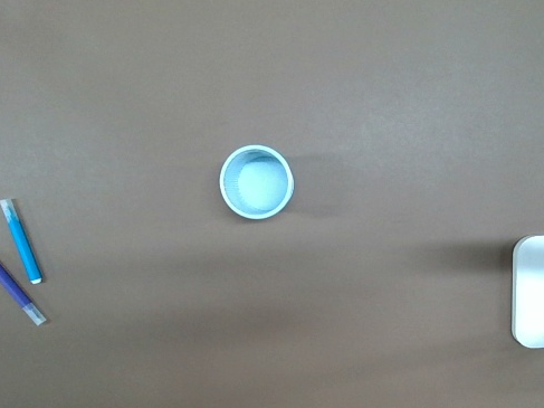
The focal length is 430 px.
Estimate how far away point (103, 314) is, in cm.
67.2
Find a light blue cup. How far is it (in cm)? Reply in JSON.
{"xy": [256, 176], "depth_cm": 61.7}
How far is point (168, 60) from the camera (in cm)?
60.0
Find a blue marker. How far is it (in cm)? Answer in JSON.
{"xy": [7, 205], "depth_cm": 64.1}
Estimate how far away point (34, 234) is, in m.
0.65
